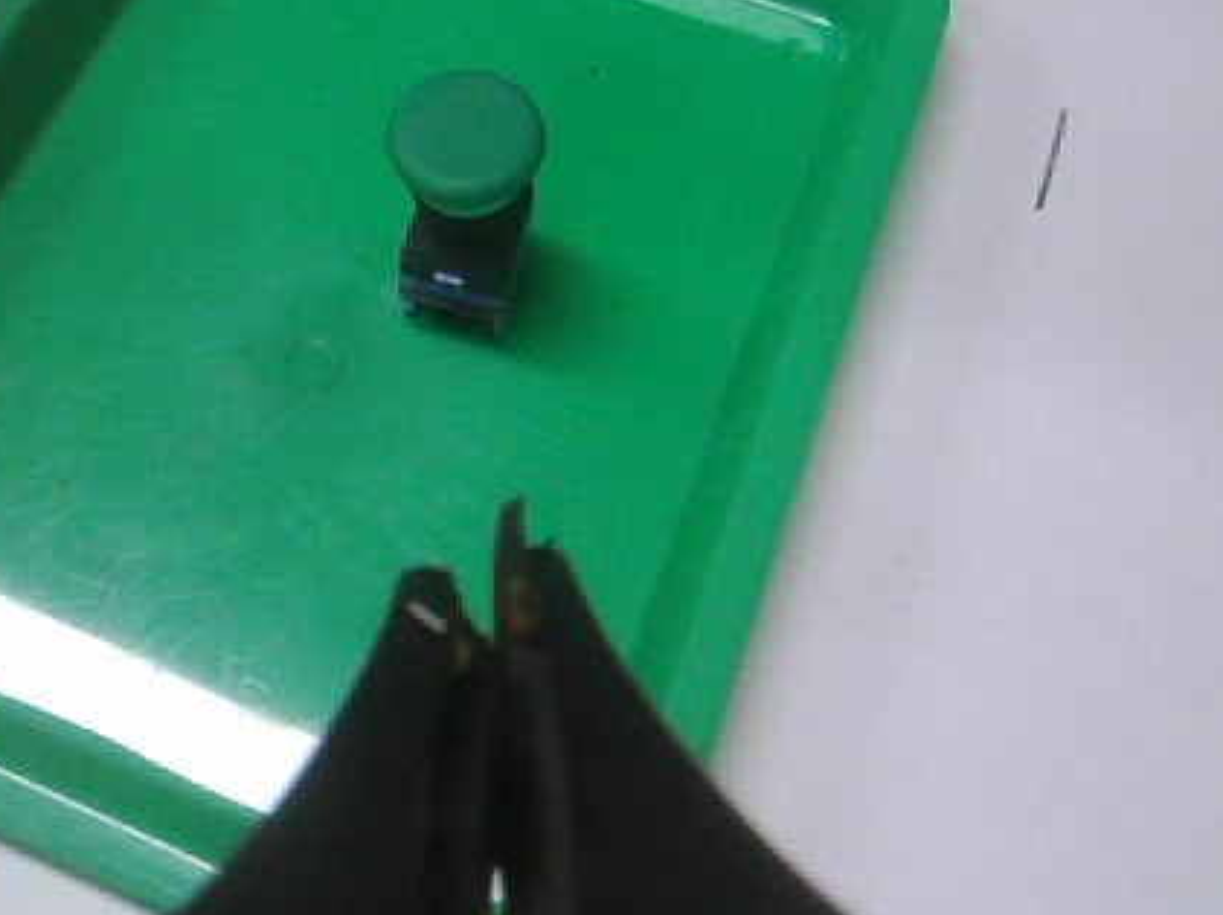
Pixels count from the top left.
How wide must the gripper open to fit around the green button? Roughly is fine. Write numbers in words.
Four centimetres
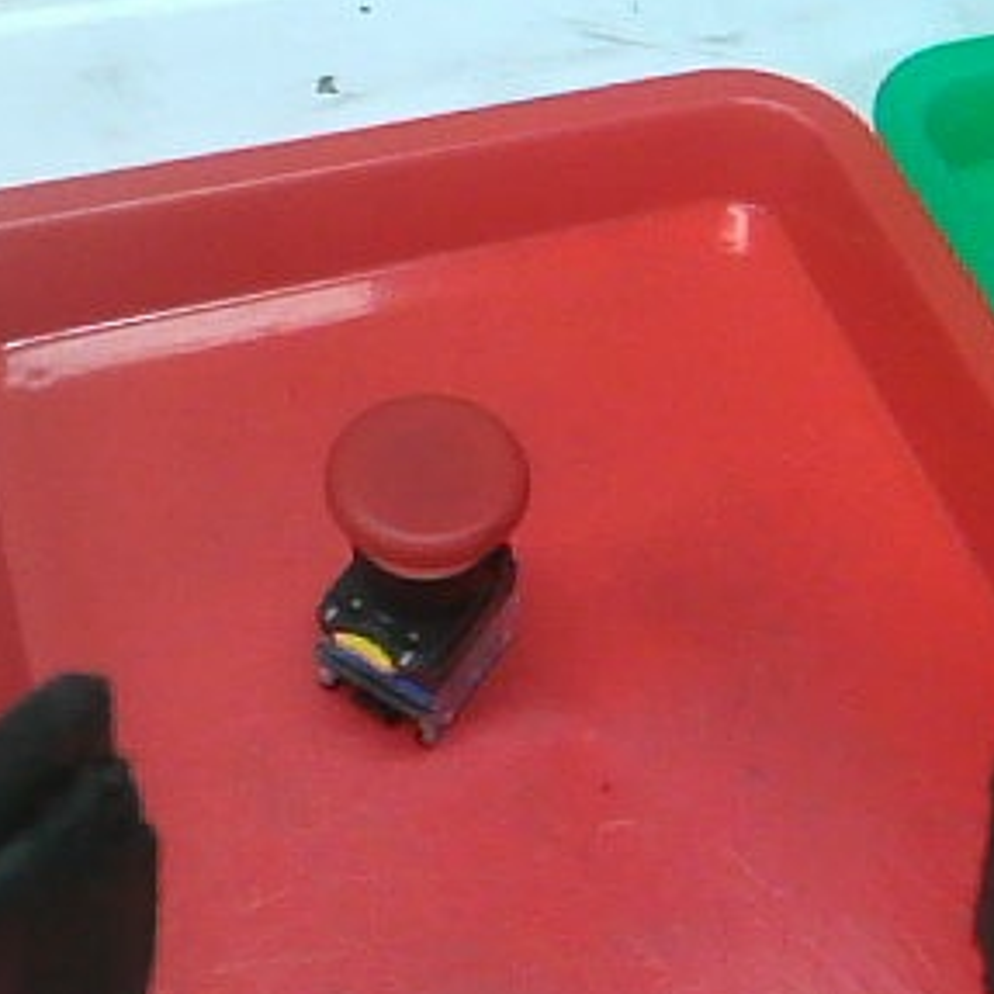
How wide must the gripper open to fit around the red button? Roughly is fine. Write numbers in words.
Four centimetres
